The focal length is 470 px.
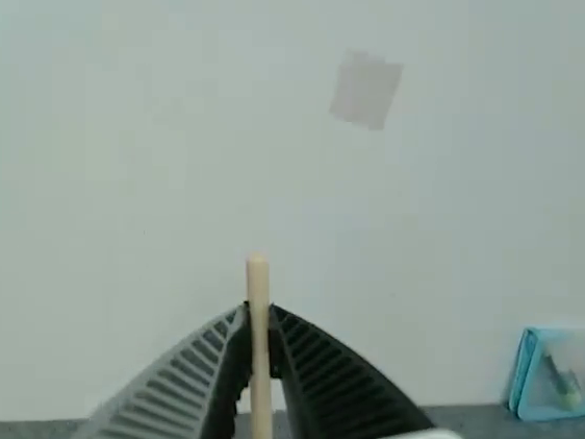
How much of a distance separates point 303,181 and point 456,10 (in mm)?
195

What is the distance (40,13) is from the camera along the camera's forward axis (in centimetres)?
33.1

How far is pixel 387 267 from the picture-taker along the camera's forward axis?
48.4 cm

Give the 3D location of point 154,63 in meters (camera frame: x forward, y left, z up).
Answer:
(0.362, 0.104, 0.118)

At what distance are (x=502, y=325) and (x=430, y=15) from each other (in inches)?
14.21

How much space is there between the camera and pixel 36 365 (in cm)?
43.3

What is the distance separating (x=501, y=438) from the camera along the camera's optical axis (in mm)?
531

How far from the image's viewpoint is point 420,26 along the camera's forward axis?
15.85 inches

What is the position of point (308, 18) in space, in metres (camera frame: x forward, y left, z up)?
(0.378, -0.013, 0.159)

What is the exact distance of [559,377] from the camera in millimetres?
582

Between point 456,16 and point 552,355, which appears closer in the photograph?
point 456,16

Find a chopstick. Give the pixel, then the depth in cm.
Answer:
(257, 281), 12.5 cm

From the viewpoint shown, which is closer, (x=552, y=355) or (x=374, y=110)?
(x=374, y=110)

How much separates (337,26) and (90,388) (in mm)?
401

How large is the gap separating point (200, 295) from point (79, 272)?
0.107 m

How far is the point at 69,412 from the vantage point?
458 mm

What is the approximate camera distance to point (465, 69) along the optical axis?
427 mm
